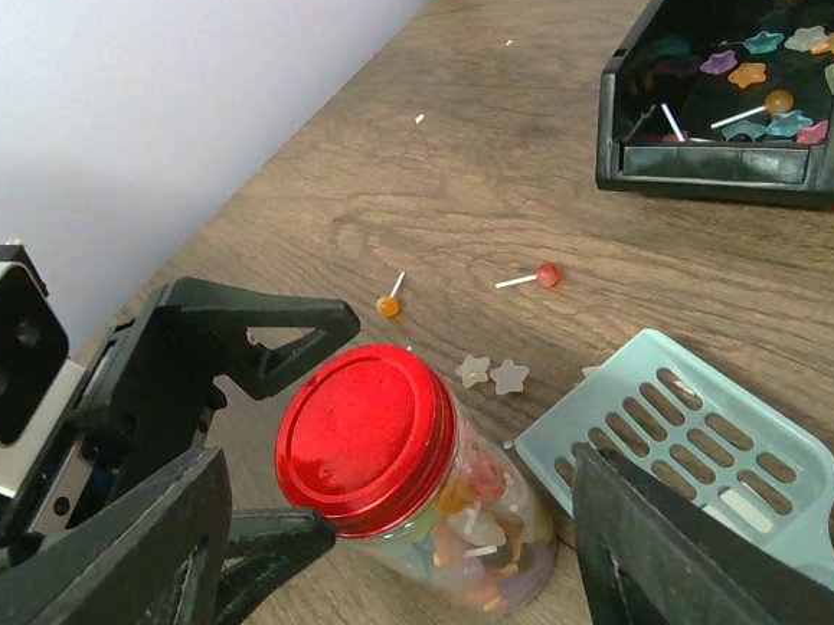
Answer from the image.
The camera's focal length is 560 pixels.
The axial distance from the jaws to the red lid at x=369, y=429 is 73 mm.
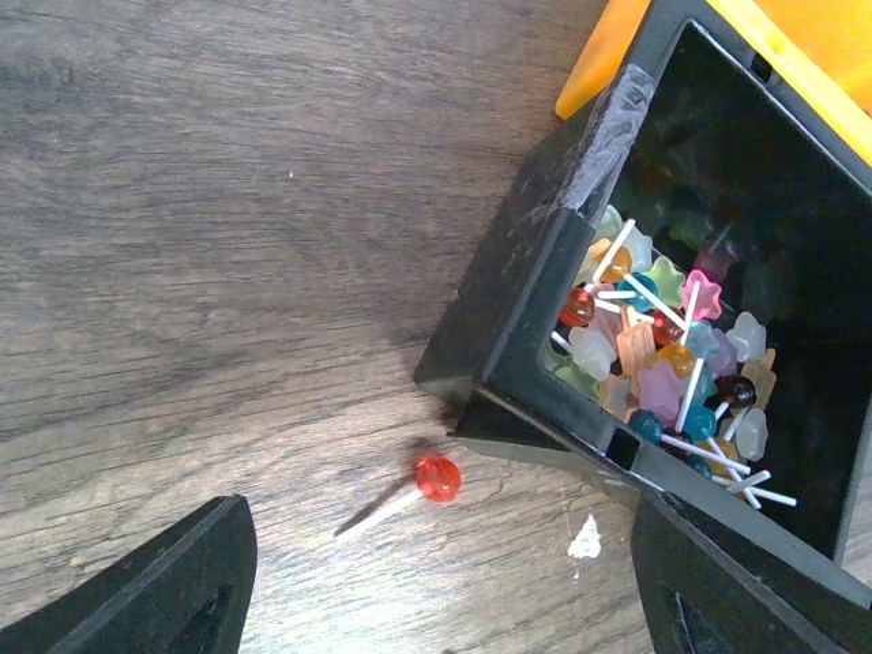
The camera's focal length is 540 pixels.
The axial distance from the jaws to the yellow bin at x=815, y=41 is 201 mm.
